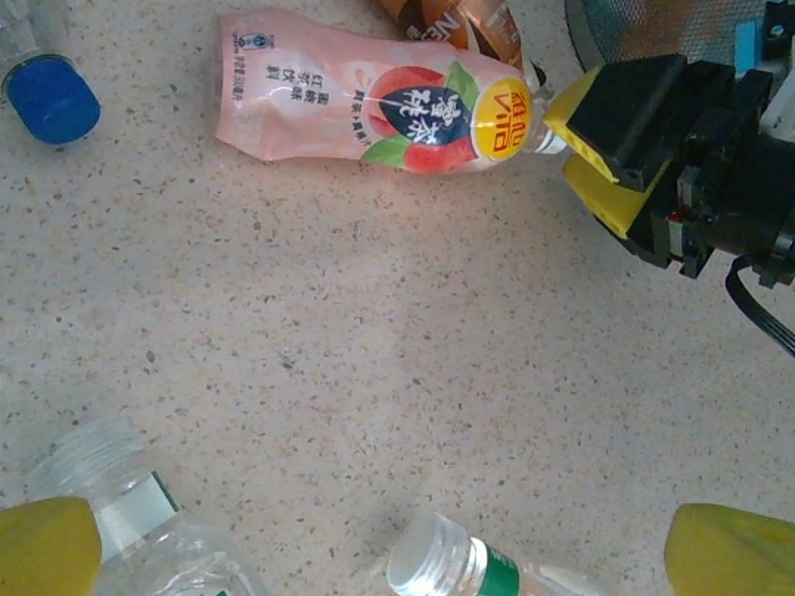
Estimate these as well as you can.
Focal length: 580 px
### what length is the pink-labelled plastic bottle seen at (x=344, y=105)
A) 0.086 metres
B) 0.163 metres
B

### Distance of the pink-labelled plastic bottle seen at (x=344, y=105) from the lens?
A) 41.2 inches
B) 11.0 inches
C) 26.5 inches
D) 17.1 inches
B

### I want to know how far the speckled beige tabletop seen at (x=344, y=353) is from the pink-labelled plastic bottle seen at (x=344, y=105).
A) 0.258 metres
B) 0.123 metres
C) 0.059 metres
B

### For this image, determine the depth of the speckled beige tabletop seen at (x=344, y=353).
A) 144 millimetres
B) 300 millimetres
B

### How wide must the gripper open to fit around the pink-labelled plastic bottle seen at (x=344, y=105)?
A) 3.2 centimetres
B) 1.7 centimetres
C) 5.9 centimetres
C

